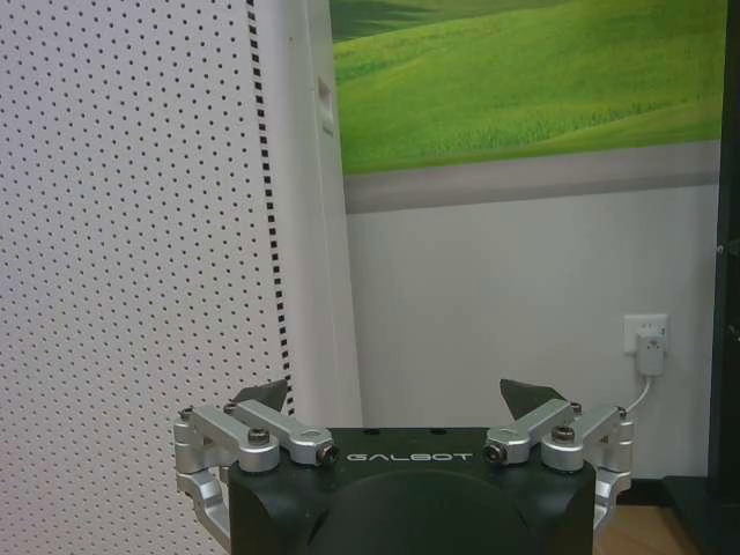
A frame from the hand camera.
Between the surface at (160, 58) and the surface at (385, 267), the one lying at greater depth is the surface at (385, 267).
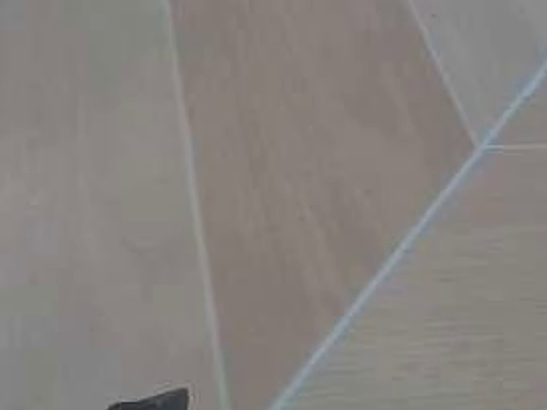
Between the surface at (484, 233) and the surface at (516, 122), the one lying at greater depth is the surface at (516, 122).
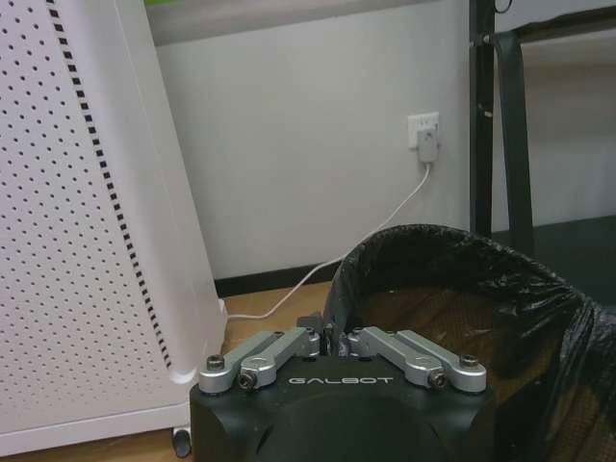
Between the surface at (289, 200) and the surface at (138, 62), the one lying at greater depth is the surface at (289, 200).
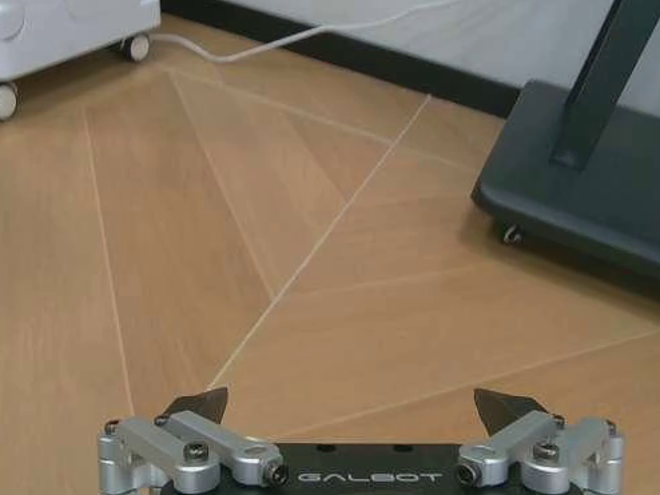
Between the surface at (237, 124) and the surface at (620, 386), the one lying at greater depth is the surface at (237, 124).
